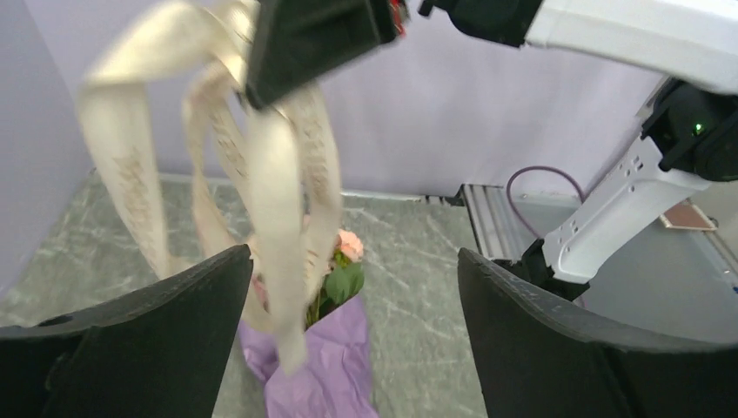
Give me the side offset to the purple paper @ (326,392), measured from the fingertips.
Left: 0.040 meters
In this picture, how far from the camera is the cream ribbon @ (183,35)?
~0.151 meters
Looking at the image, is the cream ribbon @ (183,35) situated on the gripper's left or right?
Left
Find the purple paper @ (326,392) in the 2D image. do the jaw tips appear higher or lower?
Higher
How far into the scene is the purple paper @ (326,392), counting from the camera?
~0.415 meters
